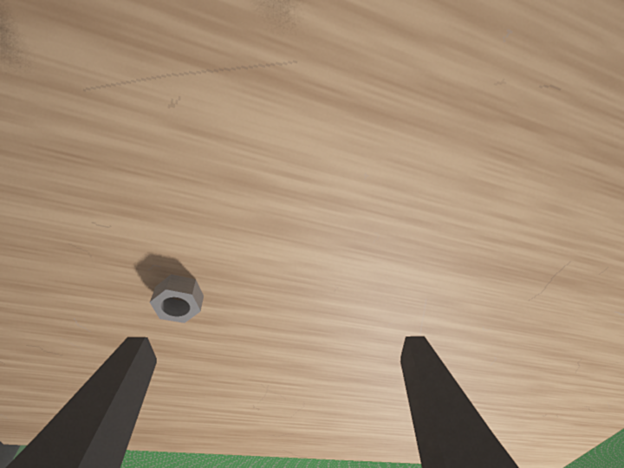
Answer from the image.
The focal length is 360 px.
Prompt: Tell me how far into the scene the spot at (15, 346) sits, measured from the camera.
A. 17.9 cm
B. 10.2 cm
Response: A

Prompt: Tell me the distance from the viewpoint to the spot at (543, 386).
A. 42.6 cm
B. 120.2 cm
C. 25.3 cm
D. 71.5 cm
Response: C

Prompt: Verify: the spot at (149, 140) has smaller depth from the camera than the spot at (528, 170).
A. No
B. Yes
Response: B

Prompt: how far away is the nut near (177, 306) from the camera in this shot
A. 11.5 cm
B. 16.9 cm
C. 7.9 cm
Response: B

Prompt: From the camera, how far is the spot at (594, 292)?
A. 19.9 cm
B. 73.4 cm
C. 141.0 cm
D. 38.2 cm
Response: A

Prompt: I want to know how far the spot at (220, 140) is from the camera.
A. 24.0 cm
B. 12.9 cm
Response: B

Prompt: Check: the spot at (241, 102) nearer than 7 cm to camera?
A. Yes
B. No
Response: B

